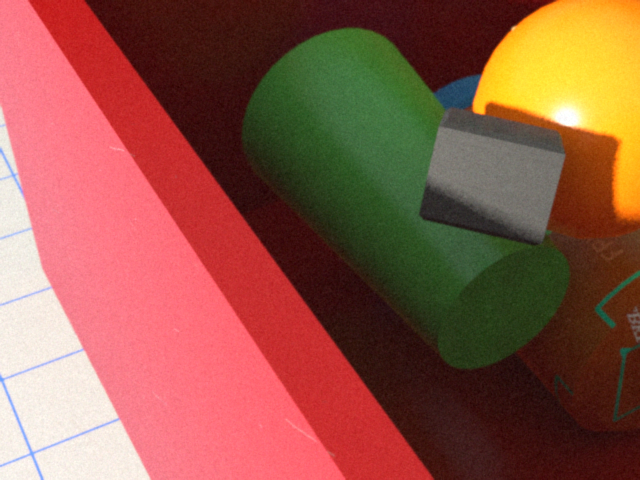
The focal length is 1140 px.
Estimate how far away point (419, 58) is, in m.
0.474
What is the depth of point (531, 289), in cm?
34.0
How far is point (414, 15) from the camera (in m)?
0.458
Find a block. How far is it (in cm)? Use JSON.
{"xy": [493, 176], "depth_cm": 27.8}
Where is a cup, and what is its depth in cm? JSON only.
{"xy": [367, 191], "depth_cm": 35.1}
